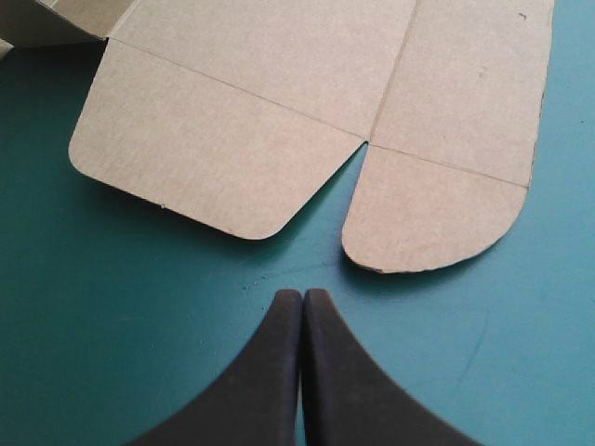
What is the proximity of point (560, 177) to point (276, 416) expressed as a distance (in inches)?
10.68

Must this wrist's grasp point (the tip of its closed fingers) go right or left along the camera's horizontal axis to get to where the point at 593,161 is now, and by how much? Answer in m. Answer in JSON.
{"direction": "right", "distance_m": 0.181}

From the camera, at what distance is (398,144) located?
11.42 inches

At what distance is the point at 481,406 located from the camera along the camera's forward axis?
0.702 feet

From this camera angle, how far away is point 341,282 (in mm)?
249

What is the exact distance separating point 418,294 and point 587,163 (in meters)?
0.140

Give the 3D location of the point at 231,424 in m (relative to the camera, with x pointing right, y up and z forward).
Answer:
(-0.009, -0.031, 0.063)

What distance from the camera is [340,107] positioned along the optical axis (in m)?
0.306

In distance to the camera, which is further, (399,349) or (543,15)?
(543,15)

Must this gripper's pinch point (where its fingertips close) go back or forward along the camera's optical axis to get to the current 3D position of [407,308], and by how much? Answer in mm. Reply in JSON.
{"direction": "forward", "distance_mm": 117}

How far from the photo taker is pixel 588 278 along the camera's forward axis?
0.243 meters

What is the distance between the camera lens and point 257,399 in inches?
2.79

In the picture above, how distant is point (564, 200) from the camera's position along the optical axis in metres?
0.271

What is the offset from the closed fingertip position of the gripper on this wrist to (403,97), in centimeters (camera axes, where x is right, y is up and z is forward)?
(7.0, 10.3, 18.8)

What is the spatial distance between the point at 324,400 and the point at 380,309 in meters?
0.175

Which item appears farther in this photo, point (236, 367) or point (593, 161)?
point (593, 161)

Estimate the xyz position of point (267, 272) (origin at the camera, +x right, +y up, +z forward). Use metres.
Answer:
(-0.016, -0.039, 0.253)

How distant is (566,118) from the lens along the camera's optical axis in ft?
0.994

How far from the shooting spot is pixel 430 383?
22.1 cm

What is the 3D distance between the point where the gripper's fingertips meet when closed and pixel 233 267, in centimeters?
13.8

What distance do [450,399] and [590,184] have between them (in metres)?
0.157

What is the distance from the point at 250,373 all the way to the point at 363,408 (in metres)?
0.021

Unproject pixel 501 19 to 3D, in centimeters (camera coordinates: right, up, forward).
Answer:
(15.4, 13.8, 34.9)

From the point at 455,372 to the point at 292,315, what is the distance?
6.10 inches

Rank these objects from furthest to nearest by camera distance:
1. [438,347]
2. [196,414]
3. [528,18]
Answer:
[528,18] > [438,347] > [196,414]

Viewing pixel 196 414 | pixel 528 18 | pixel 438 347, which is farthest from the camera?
pixel 528 18
